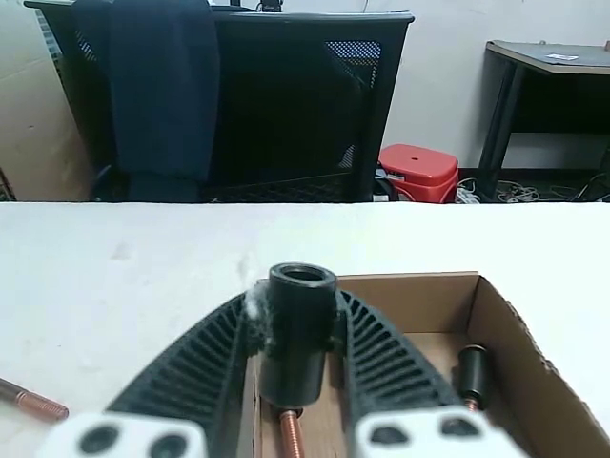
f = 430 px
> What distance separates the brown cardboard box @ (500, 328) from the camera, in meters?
0.282 meters.
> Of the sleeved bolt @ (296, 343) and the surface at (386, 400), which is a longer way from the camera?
The sleeved bolt @ (296, 343).
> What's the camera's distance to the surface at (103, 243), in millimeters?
415 millimeters.
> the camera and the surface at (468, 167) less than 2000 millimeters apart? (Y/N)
N.
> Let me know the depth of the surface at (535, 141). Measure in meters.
3.006 meters.
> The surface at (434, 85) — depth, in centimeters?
278.4 centimeters.
